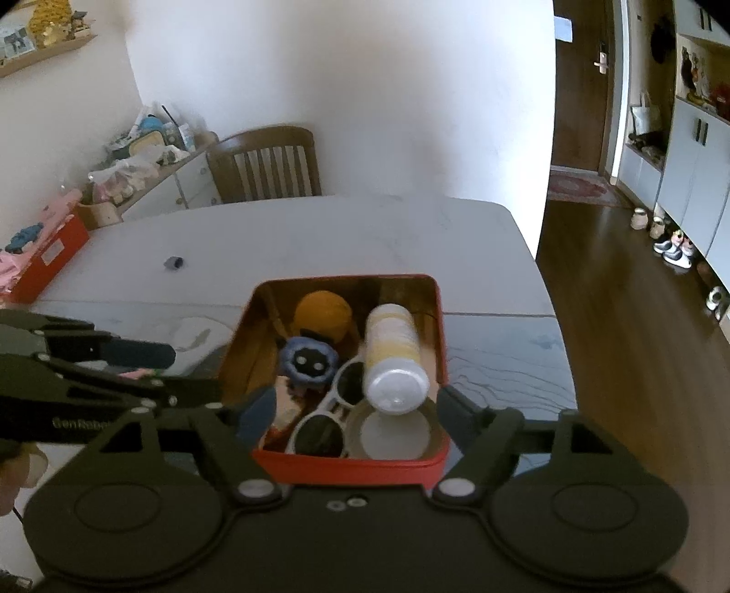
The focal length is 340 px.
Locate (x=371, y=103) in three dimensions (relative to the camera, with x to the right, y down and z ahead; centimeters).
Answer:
(4.7, -71.7, 101.2)

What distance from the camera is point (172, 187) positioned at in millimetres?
971

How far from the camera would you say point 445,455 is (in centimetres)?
19.4

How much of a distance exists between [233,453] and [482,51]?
3.992 ft

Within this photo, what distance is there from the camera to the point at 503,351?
12.35 inches

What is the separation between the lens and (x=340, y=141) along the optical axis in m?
1.132

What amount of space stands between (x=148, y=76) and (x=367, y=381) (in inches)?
61.31

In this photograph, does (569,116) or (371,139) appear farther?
(569,116)

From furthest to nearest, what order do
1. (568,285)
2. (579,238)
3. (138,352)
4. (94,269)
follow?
(579,238) > (568,285) > (94,269) > (138,352)

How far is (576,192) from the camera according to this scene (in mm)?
2015

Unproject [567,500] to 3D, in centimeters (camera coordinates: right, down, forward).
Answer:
(3.7, 3.4, 4.5)

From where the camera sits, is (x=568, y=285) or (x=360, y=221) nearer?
(x=360, y=221)

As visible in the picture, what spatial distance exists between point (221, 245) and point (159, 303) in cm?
14.9

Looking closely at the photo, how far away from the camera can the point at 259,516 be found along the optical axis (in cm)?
4.7

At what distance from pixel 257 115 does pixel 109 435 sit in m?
1.329

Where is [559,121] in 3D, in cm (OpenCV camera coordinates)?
(160.2, -151.4, 202.6)

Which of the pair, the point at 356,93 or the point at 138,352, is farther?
the point at 356,93

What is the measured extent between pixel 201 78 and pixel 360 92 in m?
0.637

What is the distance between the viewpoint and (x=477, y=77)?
87.0 cm

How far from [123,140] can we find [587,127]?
10.097 feet

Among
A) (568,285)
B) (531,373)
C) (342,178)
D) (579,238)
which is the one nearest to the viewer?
(531,373)

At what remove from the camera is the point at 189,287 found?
468 mm

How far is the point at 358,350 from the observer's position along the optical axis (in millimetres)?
327
